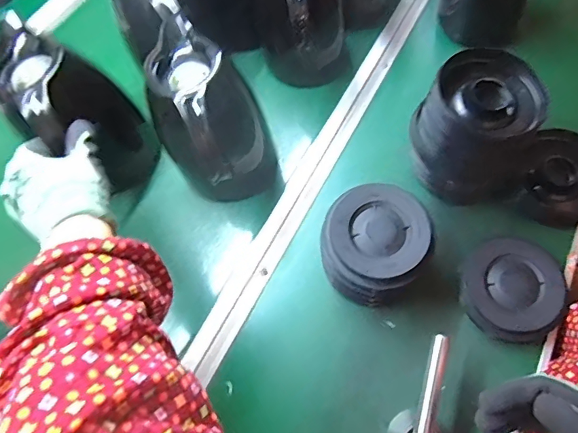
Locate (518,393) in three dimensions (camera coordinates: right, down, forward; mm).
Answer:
(189, 145, 356)

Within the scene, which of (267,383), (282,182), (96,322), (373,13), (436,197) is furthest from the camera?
(373,13)

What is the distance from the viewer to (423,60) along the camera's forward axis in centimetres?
69.8

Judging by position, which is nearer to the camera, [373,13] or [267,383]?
[267,383]

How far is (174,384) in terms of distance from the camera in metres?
0.312

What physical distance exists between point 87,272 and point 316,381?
0.277 m

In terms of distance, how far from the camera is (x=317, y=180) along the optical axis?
1.997 feet

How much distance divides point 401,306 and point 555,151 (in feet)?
0.945

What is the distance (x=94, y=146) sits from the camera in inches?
18.91

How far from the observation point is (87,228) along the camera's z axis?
0.408m

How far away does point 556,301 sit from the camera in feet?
1.564

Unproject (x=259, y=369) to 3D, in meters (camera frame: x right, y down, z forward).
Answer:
(-0.030, 0.170, 0.527)

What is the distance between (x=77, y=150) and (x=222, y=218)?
0.227 metres

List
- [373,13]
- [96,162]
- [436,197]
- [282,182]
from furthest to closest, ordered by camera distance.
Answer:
[373,13], [282,182], [436,197], [96,162]

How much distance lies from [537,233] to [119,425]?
490 mm

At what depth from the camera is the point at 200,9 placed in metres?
0.648

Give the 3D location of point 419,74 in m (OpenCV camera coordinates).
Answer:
(0.213, -0.231, 0.696)

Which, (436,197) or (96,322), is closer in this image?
(96,322)

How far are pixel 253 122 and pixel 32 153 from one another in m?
0.221

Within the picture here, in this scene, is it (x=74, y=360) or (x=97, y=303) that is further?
(x=97, y=303)

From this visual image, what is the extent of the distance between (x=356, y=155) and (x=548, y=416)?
415 millimetres

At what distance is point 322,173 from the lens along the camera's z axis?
0.618 meters

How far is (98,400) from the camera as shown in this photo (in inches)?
10.78
